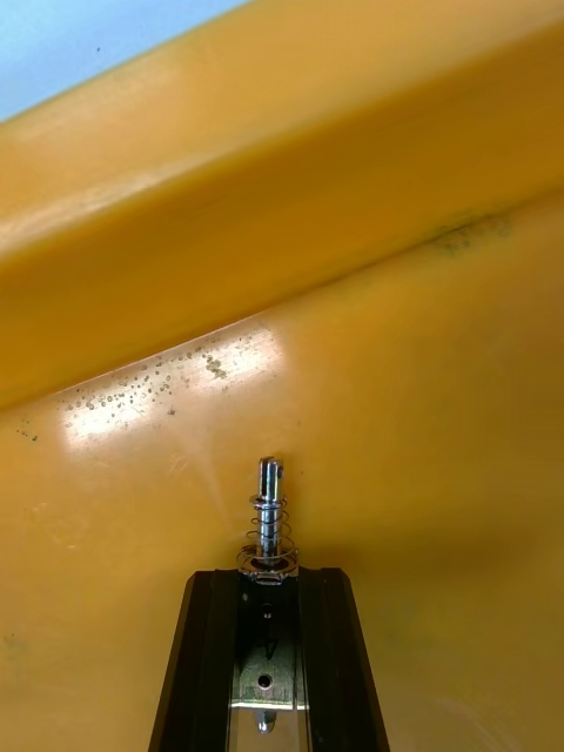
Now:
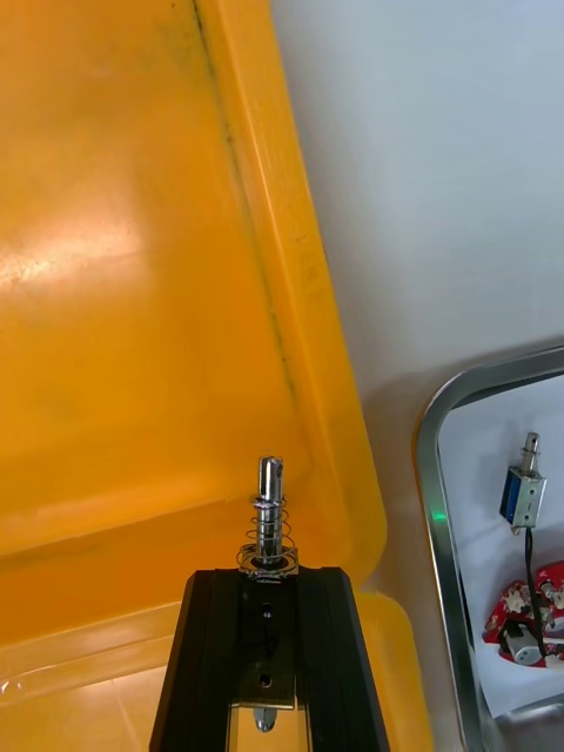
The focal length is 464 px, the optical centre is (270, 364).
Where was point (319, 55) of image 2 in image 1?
out of view
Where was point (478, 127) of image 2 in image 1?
out of view
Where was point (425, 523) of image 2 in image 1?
out of view
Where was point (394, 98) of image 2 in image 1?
out of view
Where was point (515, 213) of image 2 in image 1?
out of view
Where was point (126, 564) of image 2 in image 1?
out of view
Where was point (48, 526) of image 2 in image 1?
out of view
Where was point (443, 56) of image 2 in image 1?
out of view
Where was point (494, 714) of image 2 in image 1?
out of view
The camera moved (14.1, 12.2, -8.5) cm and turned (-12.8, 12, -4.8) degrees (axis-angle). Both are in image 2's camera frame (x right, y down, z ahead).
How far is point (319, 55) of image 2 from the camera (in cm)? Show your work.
Same point in image 1: out of view, so can't triangulate
Depth by eye: about 20.7 cm
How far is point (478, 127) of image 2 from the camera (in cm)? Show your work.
Same point in image 1: out of view, so can't triangulate
Depth by eye: about 21.8 cm
